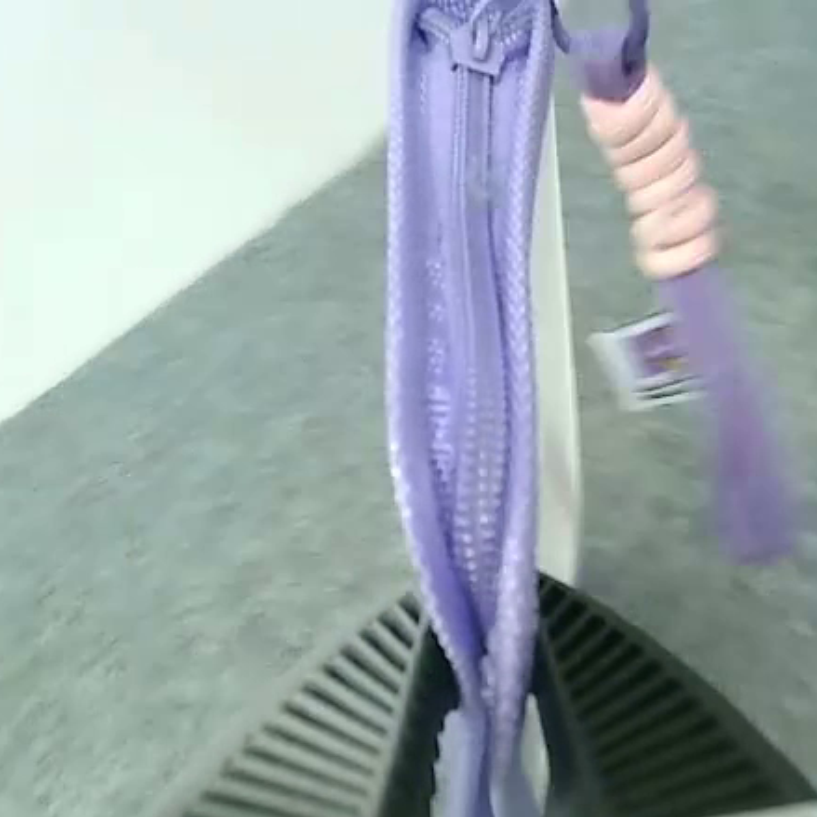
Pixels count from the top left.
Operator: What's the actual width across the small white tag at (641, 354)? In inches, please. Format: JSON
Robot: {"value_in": 1.3}
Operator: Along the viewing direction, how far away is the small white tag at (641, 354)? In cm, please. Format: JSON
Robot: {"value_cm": 37.9}
